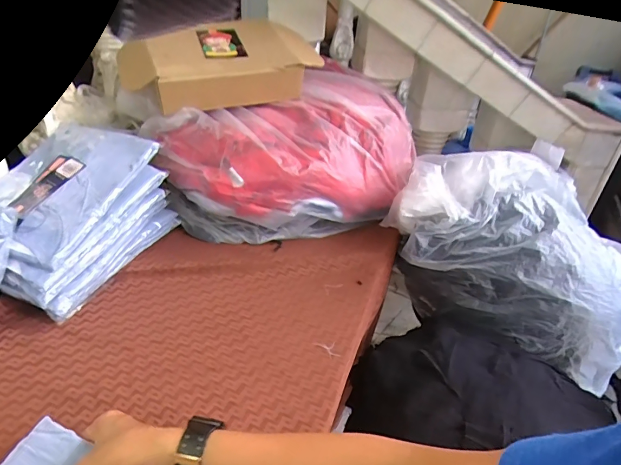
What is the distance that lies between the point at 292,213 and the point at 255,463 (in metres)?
0.457

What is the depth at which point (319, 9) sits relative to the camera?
2.824 feet

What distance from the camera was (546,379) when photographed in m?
0.587

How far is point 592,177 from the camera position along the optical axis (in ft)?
3.459

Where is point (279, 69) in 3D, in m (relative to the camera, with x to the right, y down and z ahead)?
(-0.057, -0.302, 0.727)

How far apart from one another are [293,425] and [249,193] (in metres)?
0.362

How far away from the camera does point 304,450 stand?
33.2cm

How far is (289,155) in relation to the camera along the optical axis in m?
0.688

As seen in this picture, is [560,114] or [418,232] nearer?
[418,232]

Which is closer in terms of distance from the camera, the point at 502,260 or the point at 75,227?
the point at 75,227

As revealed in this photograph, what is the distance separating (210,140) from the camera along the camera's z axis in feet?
2.231

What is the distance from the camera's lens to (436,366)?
59.6 cm

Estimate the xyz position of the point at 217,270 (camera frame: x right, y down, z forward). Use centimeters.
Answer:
(-17.2, 7.1, 72.6)

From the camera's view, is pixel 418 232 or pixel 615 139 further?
pixel 615 139

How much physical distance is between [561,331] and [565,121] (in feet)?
2.002

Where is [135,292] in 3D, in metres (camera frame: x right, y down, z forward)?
(-0.300, 0.103, 0.673)

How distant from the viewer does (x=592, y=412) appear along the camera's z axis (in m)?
0.535

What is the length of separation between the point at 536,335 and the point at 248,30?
2.643 ft

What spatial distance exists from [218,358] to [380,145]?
1.625ft

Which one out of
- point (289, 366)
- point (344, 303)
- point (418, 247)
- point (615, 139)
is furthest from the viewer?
point (615, 139)

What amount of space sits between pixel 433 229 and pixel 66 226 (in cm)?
60.4

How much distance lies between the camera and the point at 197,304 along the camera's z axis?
66.2 cm

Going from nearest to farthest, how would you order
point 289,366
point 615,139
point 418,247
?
point 289,366 < point 418,247 < point 615,139
